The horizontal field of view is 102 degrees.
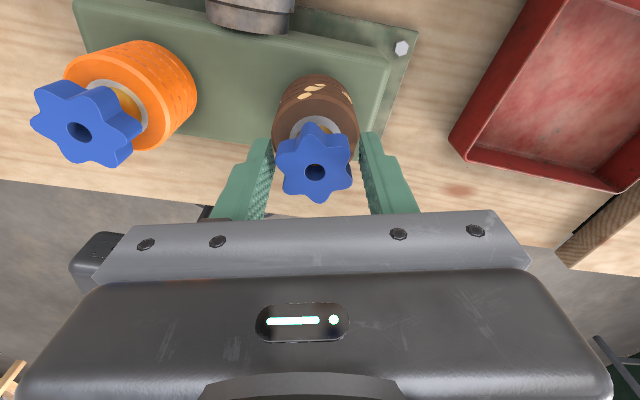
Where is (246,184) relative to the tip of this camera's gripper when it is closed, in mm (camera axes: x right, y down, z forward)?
(-31, 24, -43)

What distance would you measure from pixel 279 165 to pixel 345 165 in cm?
3.5

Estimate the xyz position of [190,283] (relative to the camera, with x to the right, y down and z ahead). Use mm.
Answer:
(-31, 20, 63)

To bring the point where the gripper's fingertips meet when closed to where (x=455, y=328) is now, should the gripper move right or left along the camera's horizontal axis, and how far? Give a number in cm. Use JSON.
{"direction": "right", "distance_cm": 2.9}

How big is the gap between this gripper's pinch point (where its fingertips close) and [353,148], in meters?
0.03

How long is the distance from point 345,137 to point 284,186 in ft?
0.14

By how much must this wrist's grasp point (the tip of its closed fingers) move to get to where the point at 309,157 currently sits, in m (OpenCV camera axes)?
(-0.003, 0.009, -0.026)

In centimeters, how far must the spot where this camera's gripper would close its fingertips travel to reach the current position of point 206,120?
11.5

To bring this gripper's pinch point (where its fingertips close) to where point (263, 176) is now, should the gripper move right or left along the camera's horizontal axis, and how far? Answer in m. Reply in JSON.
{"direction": "left", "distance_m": 0.026}

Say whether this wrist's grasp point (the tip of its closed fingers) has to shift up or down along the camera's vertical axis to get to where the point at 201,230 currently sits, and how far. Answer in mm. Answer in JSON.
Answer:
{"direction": "down", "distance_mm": 40}

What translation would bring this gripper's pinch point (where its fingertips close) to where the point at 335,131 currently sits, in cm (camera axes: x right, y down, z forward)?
(1.2, -1.2, 0.5)

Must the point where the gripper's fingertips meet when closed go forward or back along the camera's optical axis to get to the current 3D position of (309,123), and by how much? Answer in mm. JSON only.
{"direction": "back", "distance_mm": 24}

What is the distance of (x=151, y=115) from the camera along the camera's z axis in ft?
0.52

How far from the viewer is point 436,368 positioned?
0.05 m

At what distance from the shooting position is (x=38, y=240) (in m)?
1.61

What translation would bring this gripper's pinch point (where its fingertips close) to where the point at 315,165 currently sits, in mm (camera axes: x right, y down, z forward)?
(0, 10, -4)

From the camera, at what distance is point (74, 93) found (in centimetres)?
12.7

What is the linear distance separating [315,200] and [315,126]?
1.66 inches

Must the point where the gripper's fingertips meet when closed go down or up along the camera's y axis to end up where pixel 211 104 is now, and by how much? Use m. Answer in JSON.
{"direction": "up", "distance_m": 0.046}

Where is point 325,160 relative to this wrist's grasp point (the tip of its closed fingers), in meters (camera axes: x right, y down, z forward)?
(0.005, 0.010, -0.024)
